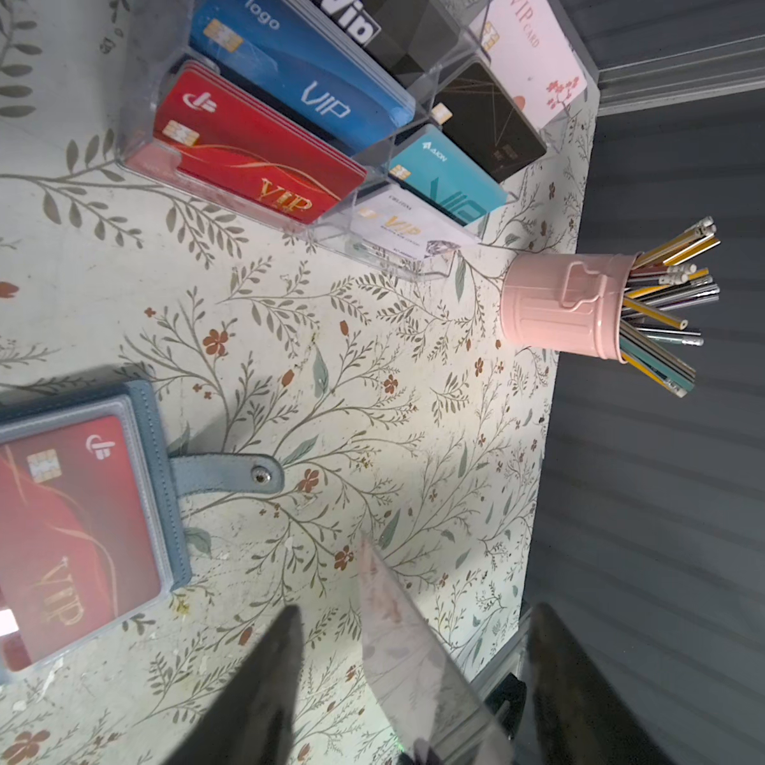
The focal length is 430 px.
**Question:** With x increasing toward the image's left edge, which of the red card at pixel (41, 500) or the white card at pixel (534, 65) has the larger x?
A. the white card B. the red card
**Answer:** B

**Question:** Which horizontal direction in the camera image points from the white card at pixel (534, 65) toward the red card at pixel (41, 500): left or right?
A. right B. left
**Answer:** B

